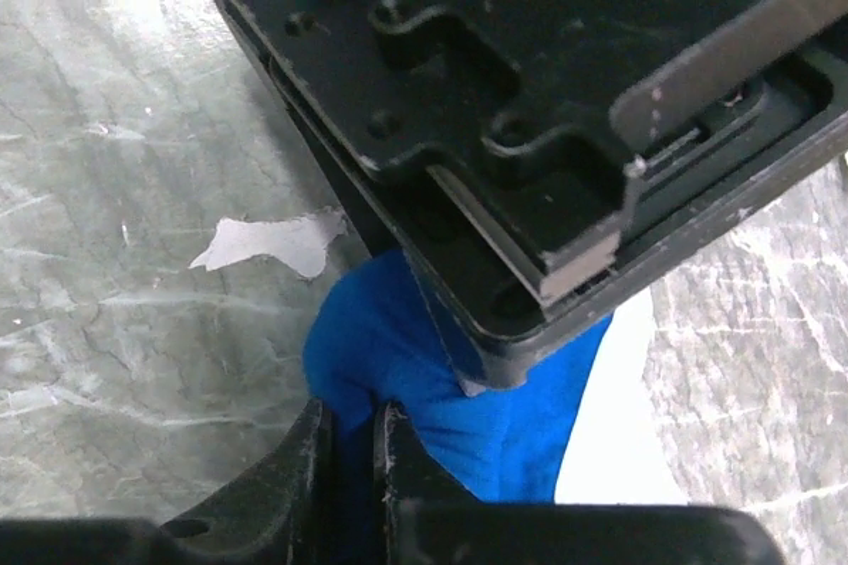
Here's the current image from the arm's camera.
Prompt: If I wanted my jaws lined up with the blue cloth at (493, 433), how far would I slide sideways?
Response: 3.3 cm right, more or less.

